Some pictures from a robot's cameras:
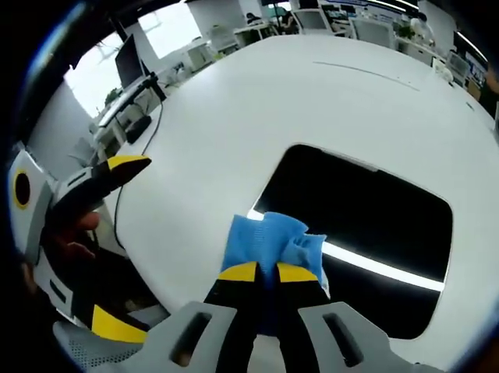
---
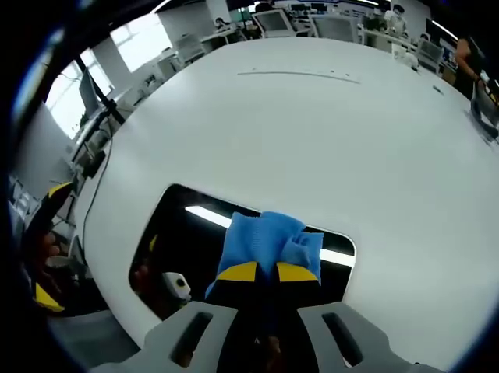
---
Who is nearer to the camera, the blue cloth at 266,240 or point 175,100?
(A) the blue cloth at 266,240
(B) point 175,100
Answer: A
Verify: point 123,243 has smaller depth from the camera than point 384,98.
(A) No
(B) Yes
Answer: B
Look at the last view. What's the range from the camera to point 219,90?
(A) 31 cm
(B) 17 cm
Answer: A
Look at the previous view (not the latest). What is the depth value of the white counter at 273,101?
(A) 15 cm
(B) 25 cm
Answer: B
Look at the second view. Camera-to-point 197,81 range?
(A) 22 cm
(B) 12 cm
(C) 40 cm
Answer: C
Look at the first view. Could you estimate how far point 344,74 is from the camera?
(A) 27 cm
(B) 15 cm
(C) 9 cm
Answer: A
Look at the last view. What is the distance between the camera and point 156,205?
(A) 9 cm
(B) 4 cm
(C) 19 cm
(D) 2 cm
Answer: C
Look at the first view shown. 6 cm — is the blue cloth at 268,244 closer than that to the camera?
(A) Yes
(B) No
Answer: B
